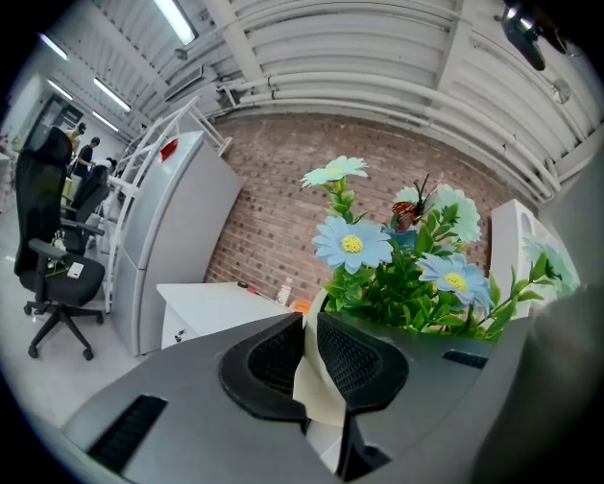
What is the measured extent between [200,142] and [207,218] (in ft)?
1.59

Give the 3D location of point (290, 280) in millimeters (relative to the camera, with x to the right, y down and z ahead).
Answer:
(-71, 240, 875)

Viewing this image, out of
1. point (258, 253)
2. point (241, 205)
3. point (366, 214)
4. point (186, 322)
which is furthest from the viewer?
point (241, 205)

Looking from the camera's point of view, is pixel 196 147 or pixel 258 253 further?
pixel 258 253

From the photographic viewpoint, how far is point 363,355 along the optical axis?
5.7cm

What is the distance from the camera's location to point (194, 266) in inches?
35.52

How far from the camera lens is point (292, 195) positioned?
1067 mm

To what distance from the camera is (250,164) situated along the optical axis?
1.23 m

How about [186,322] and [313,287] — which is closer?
[186,322]

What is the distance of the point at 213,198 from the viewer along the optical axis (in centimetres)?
88.8

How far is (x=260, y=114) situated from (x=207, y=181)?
1315 millimetres

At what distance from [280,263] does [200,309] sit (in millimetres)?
589

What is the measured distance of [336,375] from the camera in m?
0.07

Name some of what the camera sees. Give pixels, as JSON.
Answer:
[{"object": "flowers", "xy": [399, 255]}]

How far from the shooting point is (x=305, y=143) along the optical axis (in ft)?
3.76

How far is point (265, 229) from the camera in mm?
1058

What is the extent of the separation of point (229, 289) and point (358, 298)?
2.812ft

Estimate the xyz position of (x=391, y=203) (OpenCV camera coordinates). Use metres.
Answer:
(0.618, -0.272, 0.895)
